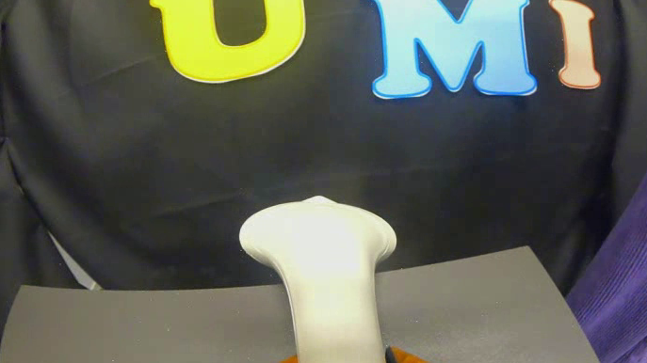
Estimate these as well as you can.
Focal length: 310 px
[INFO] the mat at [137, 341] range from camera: 0.16 meters
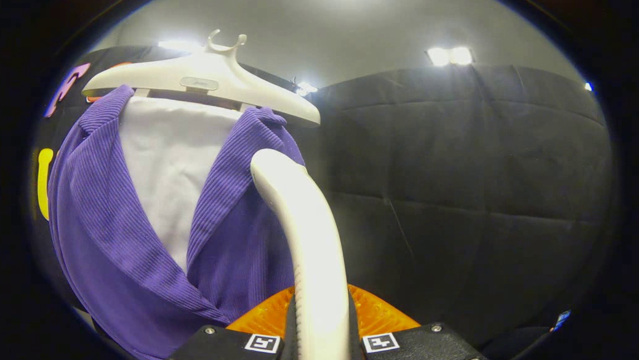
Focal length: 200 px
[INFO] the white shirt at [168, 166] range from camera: 0.16 meters
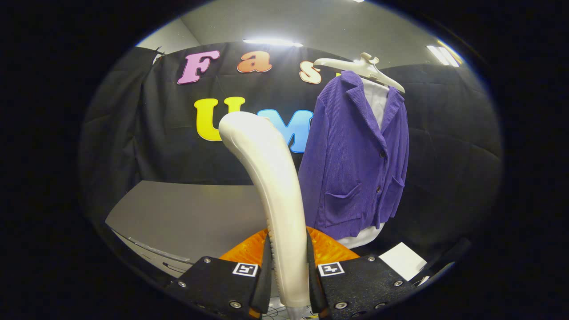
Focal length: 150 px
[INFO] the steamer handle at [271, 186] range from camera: 0.11 meters
